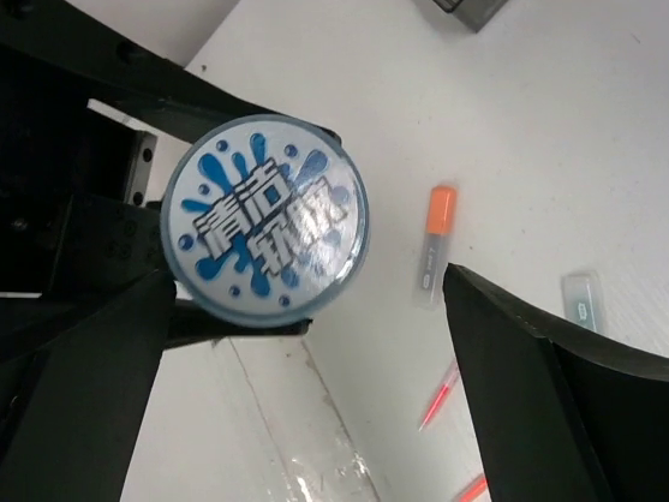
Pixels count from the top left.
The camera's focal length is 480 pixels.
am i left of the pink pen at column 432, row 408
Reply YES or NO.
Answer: YES.
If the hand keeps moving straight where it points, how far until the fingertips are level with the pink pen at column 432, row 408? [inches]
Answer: Approximately 2.5 inches.
